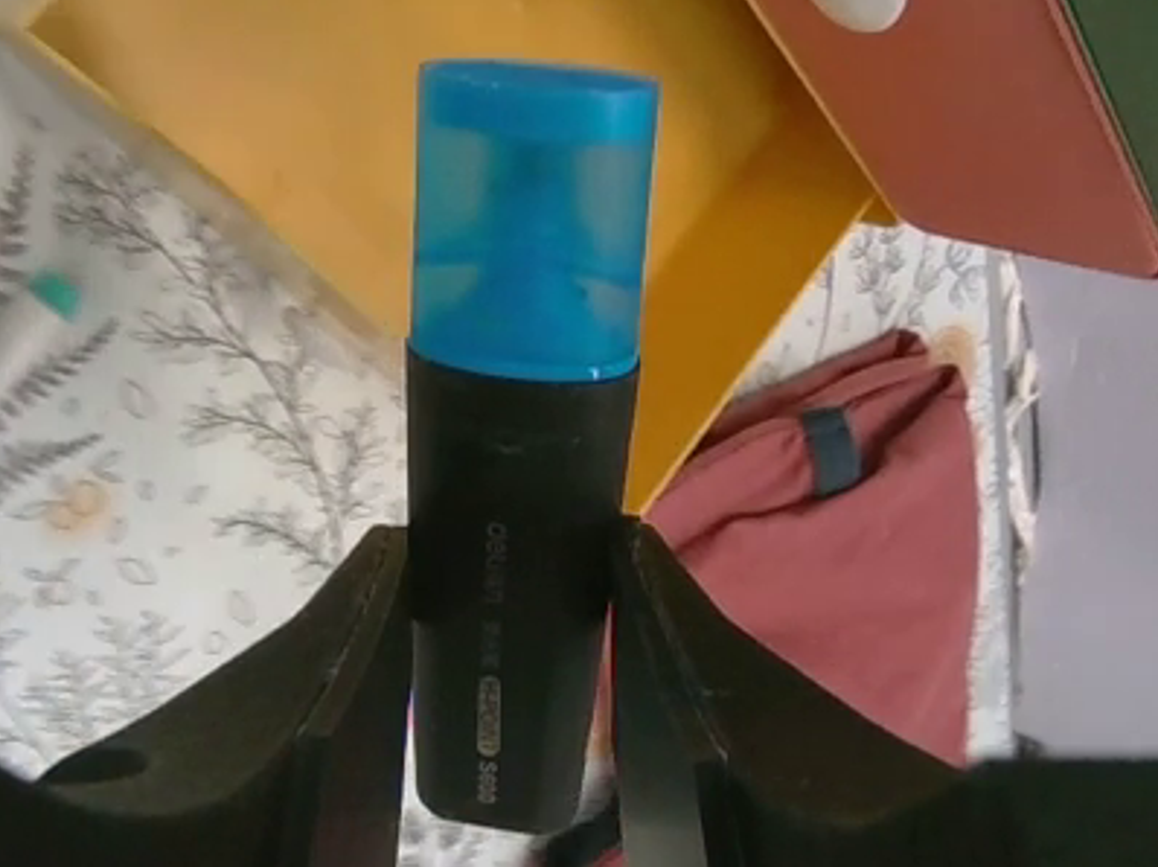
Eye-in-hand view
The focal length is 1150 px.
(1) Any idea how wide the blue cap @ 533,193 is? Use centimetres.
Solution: 2.5
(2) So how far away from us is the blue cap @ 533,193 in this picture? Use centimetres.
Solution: 11.7
